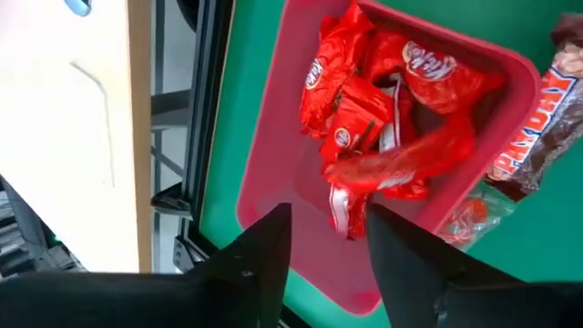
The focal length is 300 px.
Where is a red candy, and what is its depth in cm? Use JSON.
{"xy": [344, 36], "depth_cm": 17.6}
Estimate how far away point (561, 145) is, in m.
0.150
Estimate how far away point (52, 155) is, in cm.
58.1
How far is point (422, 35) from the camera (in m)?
0.163
